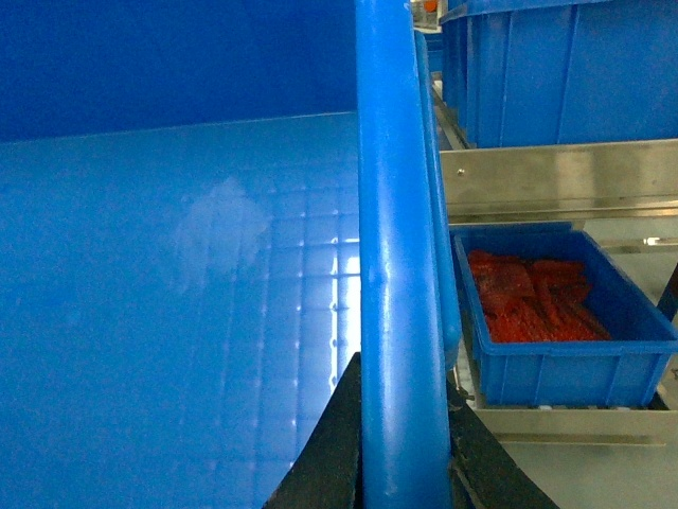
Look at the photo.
Q1. What is the true 3D distance from the spot at [473, 60] to the spot at [29, 189]?
A1. About 0.474 m.

Q2. What is the true 3D distance from the spot at [243, 402] to the spot at [51, 250]?
A2. About 0.185 m.

Q3. What is the true 3D distance from the spot at [68, 238] to the spot at [149, 208]?
A3. About 0.067 m.

Q4. How far away does the spot at [68, 238] sit from the point where this was shot?
A4. About 0.299 m.

Q5. What's nearer the camera in this picture, the spot at [473, 60] or the spot at [29, 189]?
A5. The spot at [29, 189].

Q6. From where this photo was taken, how far away is the spot at [51, 250]?
A6. About 0.298 m.

Q7. I need to know which of the spot at [149, 208] and the spot at [548, 23] is farther from the camera.
A7. The spot at [548, 23].

